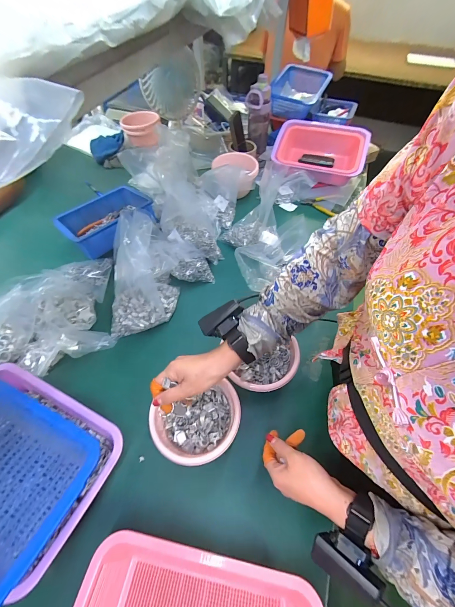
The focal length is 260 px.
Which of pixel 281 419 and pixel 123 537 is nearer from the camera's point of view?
pixel 123 537

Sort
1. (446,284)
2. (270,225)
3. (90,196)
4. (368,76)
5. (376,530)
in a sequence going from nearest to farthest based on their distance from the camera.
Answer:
(446,284)
(376,530)
(270,225)
(90,196)
(368,76)

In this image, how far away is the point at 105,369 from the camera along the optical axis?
1.983ft

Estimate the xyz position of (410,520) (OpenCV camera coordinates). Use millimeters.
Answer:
(199, 237, 288)

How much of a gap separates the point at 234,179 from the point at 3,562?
896 mm

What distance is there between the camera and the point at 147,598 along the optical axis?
38.6 cm

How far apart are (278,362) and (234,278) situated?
32.3 cm

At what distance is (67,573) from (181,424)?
251 mm

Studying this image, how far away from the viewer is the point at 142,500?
44.4 centimetres

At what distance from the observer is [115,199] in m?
0.862

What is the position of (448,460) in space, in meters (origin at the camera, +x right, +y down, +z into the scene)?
(0.151, 0.107, 0.180)

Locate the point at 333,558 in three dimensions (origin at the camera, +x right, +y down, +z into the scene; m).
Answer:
(0.116, 0.278, 0.288)

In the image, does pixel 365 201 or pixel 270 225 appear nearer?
pixel 365 201

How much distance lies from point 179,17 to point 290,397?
0.688 metres

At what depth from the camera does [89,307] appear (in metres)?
0.635

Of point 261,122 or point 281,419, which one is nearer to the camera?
point 281,419

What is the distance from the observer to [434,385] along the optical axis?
0.641 feet

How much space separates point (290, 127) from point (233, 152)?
0.259 m

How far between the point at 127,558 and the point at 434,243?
559 mm

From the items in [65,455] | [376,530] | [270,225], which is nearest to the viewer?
[376,530]

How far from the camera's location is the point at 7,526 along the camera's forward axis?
358 mm

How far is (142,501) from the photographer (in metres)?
0.443

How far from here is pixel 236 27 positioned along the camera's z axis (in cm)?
43.9
